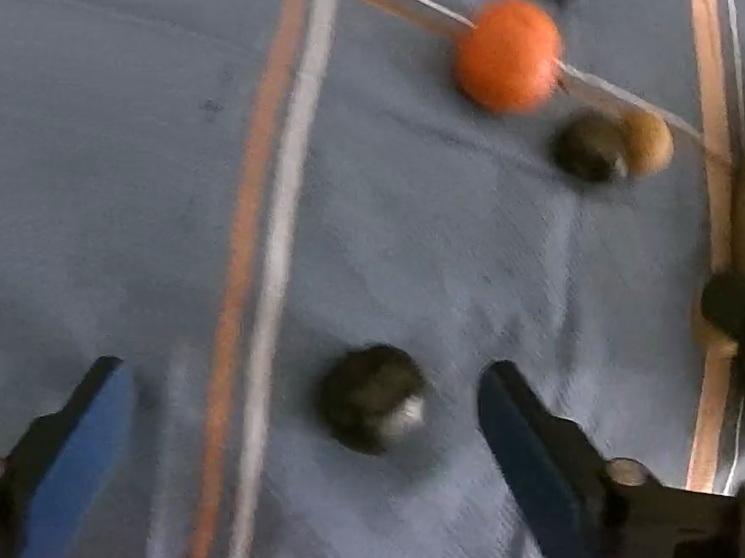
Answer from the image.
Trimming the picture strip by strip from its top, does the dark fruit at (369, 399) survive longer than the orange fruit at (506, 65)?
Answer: yes
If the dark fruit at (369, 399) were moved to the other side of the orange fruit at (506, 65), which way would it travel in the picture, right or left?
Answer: right
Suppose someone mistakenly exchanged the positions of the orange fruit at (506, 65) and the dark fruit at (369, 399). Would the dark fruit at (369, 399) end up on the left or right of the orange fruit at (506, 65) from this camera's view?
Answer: right
